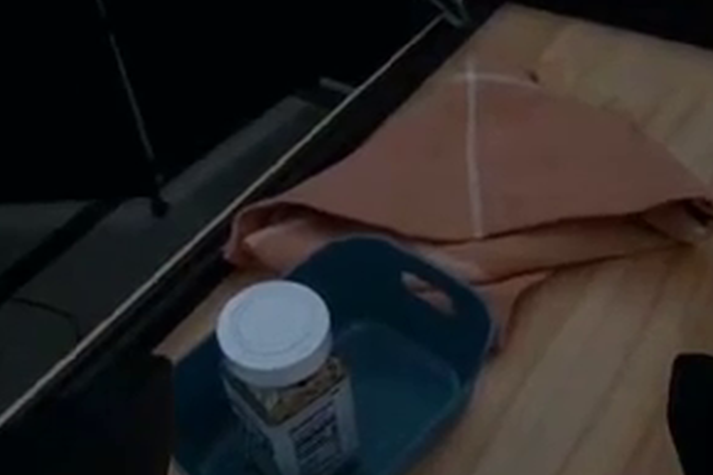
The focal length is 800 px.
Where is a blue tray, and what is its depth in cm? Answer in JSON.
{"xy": [409, 345], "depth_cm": 42.9}
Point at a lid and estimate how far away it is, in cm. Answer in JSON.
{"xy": [271, 333], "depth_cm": 31.0}
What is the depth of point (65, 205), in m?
1.894
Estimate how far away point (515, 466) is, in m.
0.383
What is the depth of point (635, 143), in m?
0.482
